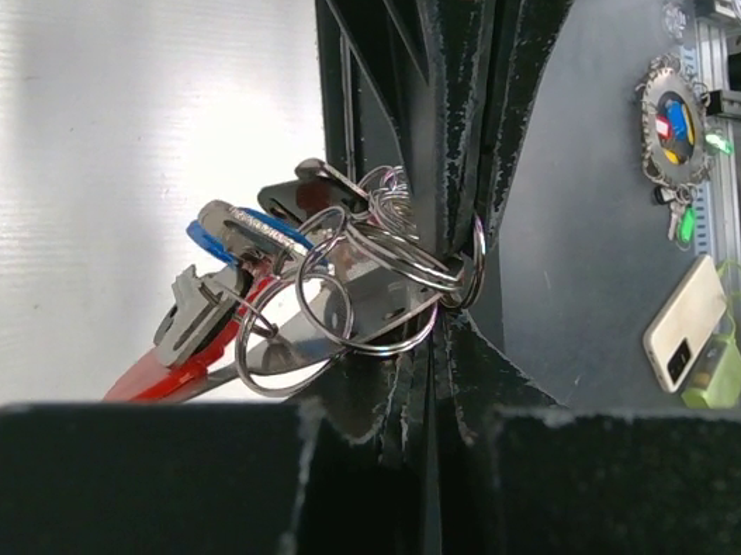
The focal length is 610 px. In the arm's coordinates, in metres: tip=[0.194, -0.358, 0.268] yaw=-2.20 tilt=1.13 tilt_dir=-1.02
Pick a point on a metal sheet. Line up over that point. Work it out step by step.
Metal sheet: at (76, 69)
Spot straight below the gripper: (158, 293)
Gap right in the image: about -0.049 m
Gap up in the image: about 0.119 m
Image right, in the arm's axes = (cos(yaw), sin(yaw)) = (cos(-2.20), sin(-2.20)) = (-0.589, -0.808)
Image up, in the arm's axes = (-sin(yaw), cos(yaw)) = (0.808, -0.589)
Move = gap right * image right + gap up * image up = -0.049 * (-0.589, -0.808) + 0.119 * (0.808, -0.589) = (0.125, -0.030) m
New position = tip + move = (0.194, -0.358) + (0.125, -0.030) = (0.319, -0.388) m
Length of the move = sqrt(0.125^2 + (-0.030)^2) = 0.129 m
Already lined up (within 0.02 m)? 0.129 >= 0.02, so no
